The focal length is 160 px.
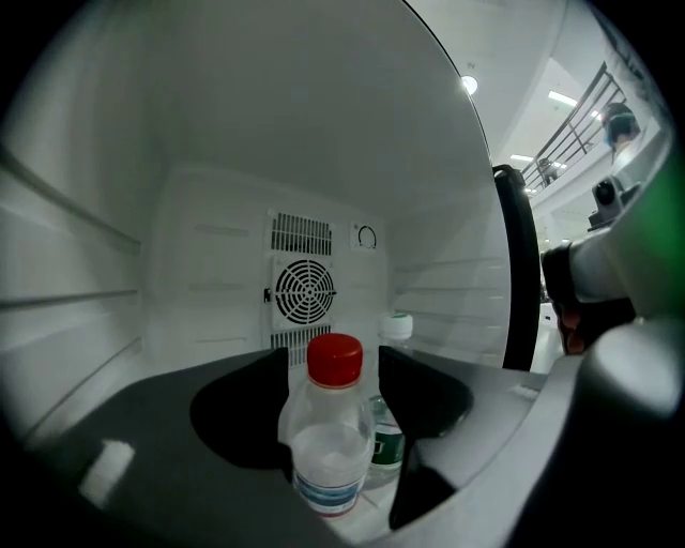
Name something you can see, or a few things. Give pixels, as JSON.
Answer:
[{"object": "open fridge", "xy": [130, 215]}]

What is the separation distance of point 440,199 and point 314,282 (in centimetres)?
21.8

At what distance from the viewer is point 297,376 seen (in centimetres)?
18.9

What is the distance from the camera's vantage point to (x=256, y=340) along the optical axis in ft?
0.534

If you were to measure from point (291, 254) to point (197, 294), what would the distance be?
0.114 m

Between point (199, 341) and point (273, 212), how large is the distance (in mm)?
166

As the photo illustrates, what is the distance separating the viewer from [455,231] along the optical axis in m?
0.209

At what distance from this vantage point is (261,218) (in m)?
0.174

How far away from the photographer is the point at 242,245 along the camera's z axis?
0.160 meters

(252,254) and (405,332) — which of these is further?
(252,254)

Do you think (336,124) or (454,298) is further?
(454,298)

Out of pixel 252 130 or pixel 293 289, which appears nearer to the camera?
pixel 252 130

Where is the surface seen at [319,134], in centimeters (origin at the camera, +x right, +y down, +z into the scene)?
(-1.5, -11.4, 11.2)

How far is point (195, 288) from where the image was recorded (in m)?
0.129

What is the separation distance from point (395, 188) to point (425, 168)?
0.160ft

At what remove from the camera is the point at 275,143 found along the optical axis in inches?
4.60

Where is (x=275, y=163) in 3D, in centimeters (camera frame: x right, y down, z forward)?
(-6.3, -10.9, 14.1)

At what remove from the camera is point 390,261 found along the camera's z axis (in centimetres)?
29.8
